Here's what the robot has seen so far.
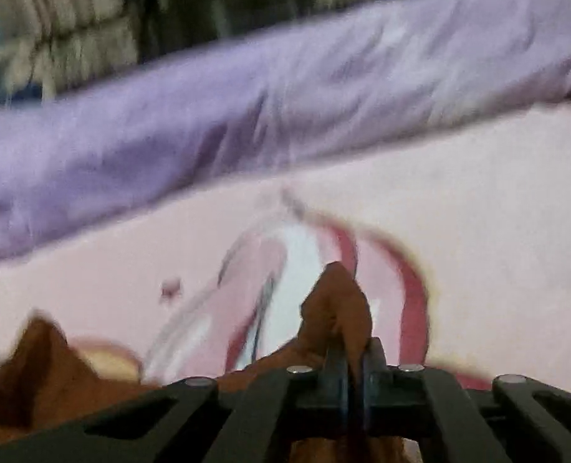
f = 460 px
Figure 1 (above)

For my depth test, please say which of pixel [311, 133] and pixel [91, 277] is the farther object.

pixel [311, 133]

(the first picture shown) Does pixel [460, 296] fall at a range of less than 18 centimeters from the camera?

no

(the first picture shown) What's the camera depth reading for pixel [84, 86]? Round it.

approx. 221 centimeters

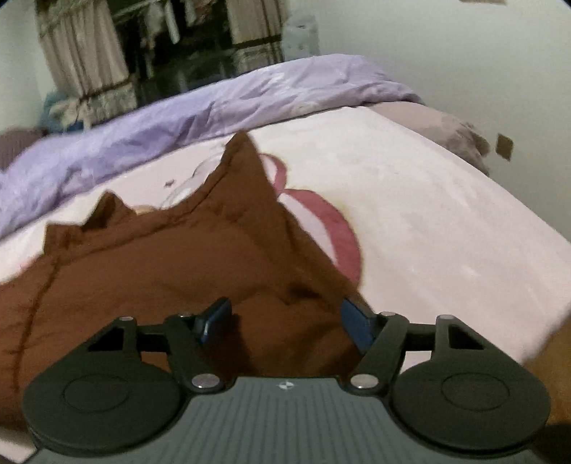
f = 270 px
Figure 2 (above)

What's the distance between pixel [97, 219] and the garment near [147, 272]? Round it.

approx. 18 centimeters

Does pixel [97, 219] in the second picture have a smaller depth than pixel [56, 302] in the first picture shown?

yes

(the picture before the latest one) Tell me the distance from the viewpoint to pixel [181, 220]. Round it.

approx. 49 centimeters

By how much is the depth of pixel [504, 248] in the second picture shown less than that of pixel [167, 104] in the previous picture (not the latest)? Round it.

50 centimeters

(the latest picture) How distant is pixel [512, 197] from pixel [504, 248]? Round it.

approx. 11 centimeters

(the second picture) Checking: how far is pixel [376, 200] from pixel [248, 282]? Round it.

approx. 19 centimeters

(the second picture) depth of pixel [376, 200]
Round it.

approx. 29 centimeters

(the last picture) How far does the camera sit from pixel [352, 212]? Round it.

approx. 29 centimeters

